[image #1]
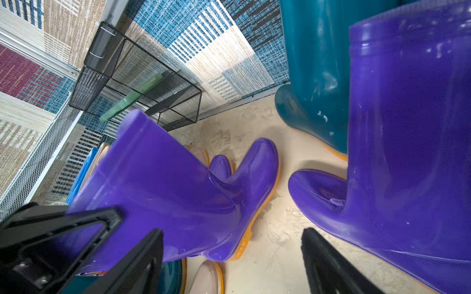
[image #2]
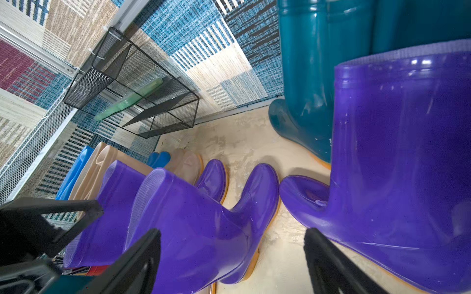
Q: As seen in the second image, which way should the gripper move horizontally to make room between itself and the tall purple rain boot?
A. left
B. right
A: A. left
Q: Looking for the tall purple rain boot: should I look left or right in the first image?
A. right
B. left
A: B. left
